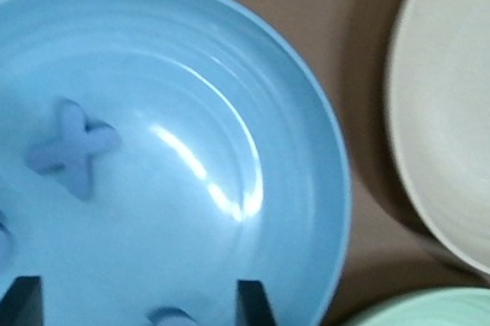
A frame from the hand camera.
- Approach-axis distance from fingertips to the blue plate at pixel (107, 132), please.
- 59 millimeters
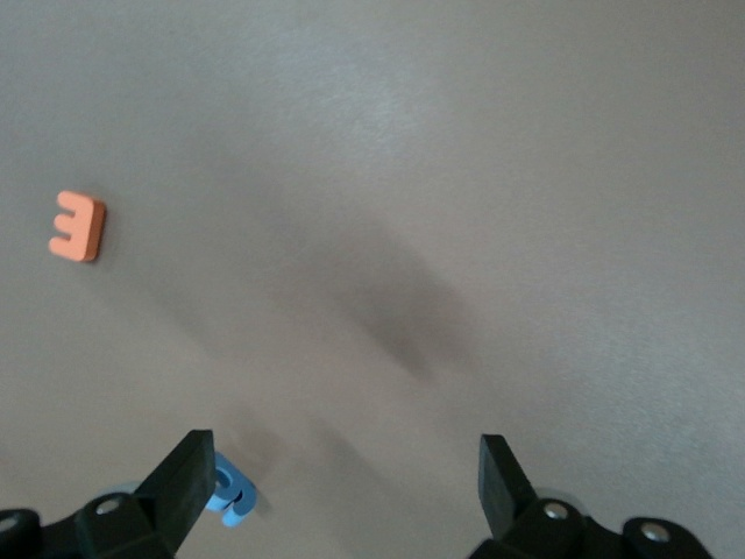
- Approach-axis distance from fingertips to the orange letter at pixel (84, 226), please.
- 61 millimeters
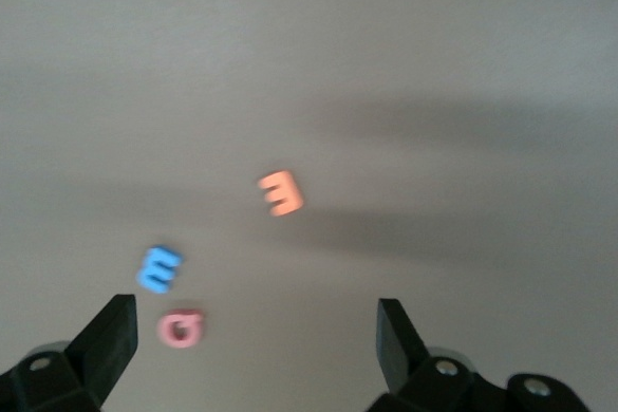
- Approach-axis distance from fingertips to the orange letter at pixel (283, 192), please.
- 147 millimeters
